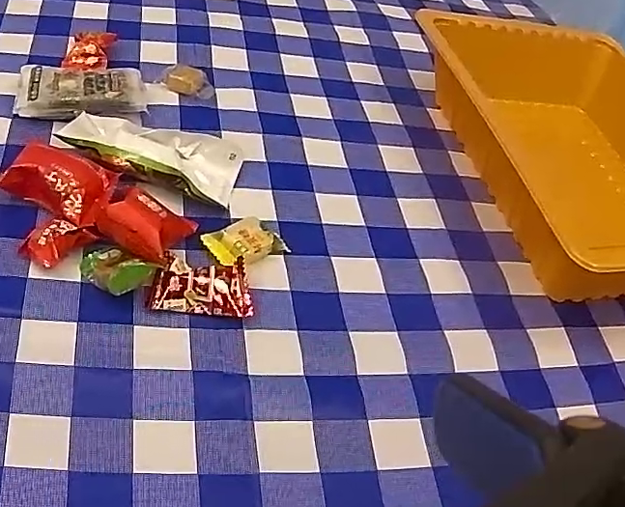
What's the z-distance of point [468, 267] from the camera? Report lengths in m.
0.442 m, roughly.
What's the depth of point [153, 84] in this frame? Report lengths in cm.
Depth: 50.0 cm.
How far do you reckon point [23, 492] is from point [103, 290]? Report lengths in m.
roughly 0.121 m
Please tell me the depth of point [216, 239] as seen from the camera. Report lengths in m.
That's 0.400 m.
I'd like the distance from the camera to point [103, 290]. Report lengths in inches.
Maybe 14.3 in.
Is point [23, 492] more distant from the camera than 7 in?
yes
